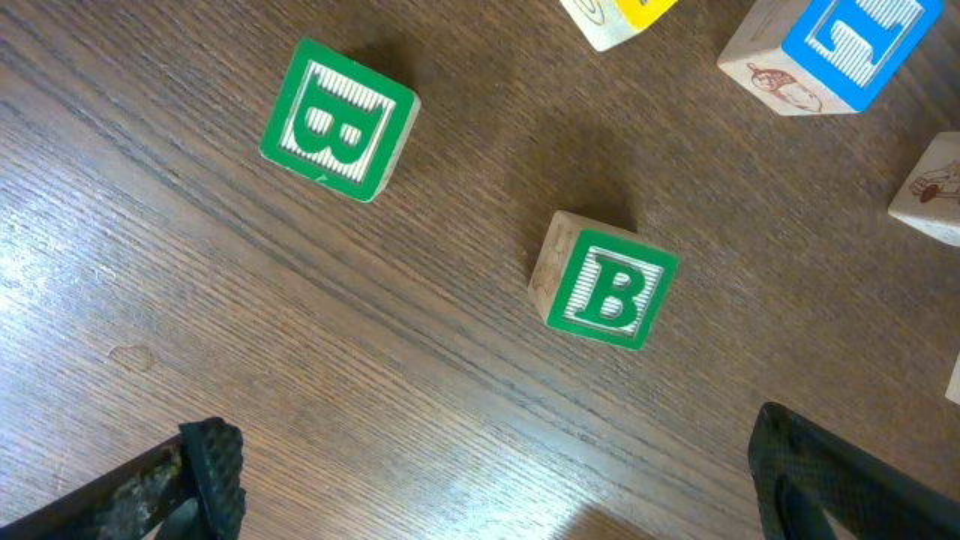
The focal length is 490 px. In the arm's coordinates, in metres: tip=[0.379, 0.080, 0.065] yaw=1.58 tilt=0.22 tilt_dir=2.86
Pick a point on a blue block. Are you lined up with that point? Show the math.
Blue block: at (851, 42)
Spot straight below the gripper: (465, 317)
Gap right in the image ≈ 0.096 m
Gap up in the image ≈ 0.083 m
Image right, in the arm's axes = (cos(yaw), sin(yaw)) = (cos(1.58), sin(1.58)) = (-0.009, 1.000)
Image up, in the arm's axes = (-sin(yaw), cos(yaw)) = (-1.000, -0.009)
Move = gap right * image right + gap up * image up = 0.096 * (-0.009, 1.000) + 0.083 * (-1.000, -0.009) = (-0.084, 0.095) m
New position = tip + move = (0.379, 0.080) + (-0.084, 0.095) = (0.295, 0.175) m
Length of the move = sqrt((-0.084)^2 + 0.095^2) = 0.127 m
Lined up (within 0.02 m)? 0.127 >= 0.02, so no
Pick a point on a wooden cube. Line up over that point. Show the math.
Wooden cube: at (611, 21)
Spot straight below the gripper: (465, 317)
Gap right in the image ≈ 0.037 m
Gap up in the image ≈ 0.089 m
Image right, in the arm's axes = (cos(yaw), sin(yaw)) = (cos(1.58), sin(1.58)) = (-0.009, 1.000)
Image up, in the arm's axes = (-sin(yaw), cos(yaw)) = (-1.000, -0.009)
Move = gap right * image right + gap up * image up = 0.037 * (-0.009, 1.000) + 0.089 * (-1.000, -0.009) = (-0.089, 0.036) m
New position = tip + move = (0.379, 0.080) + (-0.089, 0.036) = (0.290, 0.116) m
Length of the move = sqrt((-0.089)^2 + 0.036^2) = 0.096 m
Lined up before the move (within 0.02 m)? 0.096 >= 0.02, so no
